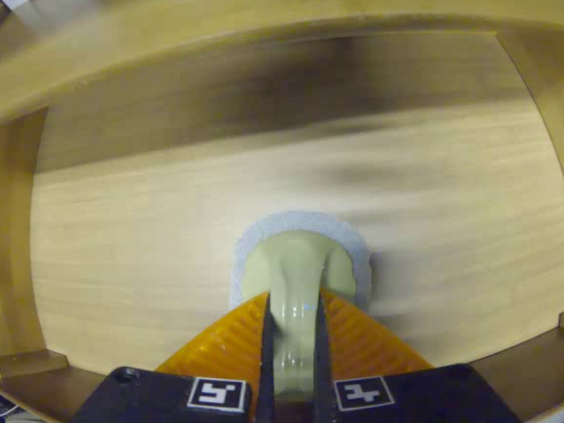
How far from the camera would you say the pale brush handle at 298,273 is (meters)?
Answer: 0.140 m
Let me know the depth of pixel 401,254. I need it in meters.
Answer: 0.180 m
how far apart pixel 200,366 and the pale brush handle at 298,273
I need it in meters.
Answer: 0.069 m
Tell me the distance from the viewpoint to pixel 200,366. I need it in meters.
Answer: 0.085 m
